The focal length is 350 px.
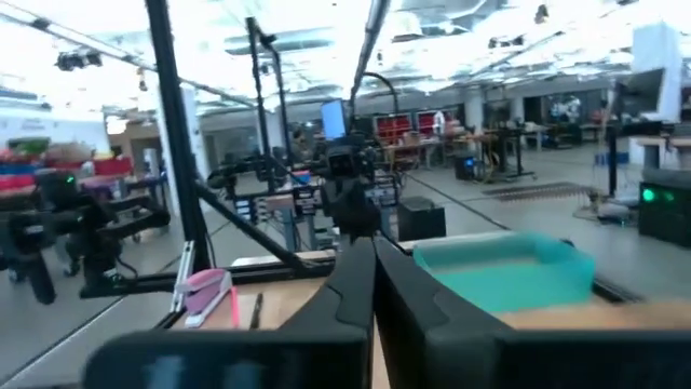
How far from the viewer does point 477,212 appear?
4.472 meters

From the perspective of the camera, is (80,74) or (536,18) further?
(536,18)

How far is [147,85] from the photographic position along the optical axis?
15.376 feet

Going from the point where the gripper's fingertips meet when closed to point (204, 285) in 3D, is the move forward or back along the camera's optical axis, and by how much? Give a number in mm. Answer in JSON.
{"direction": "forward", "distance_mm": 538}

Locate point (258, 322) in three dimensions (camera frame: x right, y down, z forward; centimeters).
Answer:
(-15.0, 21.8, 58.9)

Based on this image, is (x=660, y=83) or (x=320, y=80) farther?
(x=320, y=80)

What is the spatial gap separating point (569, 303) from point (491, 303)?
0.398ft

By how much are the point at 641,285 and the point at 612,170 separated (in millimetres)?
2476

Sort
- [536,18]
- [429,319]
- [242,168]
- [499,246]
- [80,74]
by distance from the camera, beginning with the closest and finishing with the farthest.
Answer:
[429,319] → [499,246] → [242,168] → [80,74] → [536,18]

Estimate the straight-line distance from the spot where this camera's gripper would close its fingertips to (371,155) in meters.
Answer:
0.542

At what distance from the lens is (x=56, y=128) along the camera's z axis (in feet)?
13.461

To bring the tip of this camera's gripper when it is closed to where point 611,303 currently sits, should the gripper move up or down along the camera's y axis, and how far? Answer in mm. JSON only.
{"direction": "down", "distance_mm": 147}

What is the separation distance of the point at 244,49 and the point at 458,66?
10.032 feet

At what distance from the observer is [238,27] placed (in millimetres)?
4359

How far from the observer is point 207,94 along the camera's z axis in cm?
450.4

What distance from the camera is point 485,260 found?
72.3 centimetres

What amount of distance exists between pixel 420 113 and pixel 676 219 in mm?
3215

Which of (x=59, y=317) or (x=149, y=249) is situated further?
(x=149, y=249)

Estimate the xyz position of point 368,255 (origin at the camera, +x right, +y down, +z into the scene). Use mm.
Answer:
(5, 16, 91)

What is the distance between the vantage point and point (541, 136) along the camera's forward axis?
5.442m

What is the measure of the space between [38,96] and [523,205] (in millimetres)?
6220

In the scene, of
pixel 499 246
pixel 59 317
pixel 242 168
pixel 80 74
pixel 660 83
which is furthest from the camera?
pixel 80 74

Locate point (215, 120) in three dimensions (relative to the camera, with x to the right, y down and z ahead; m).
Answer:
(-1.725, -0.946, 4.572)

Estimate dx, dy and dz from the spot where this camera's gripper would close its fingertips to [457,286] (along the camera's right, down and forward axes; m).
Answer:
(0.157, 0.125, 0.425)

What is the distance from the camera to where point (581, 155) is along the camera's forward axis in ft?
18.223

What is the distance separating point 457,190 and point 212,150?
11.265 ft

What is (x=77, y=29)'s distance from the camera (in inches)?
161.07
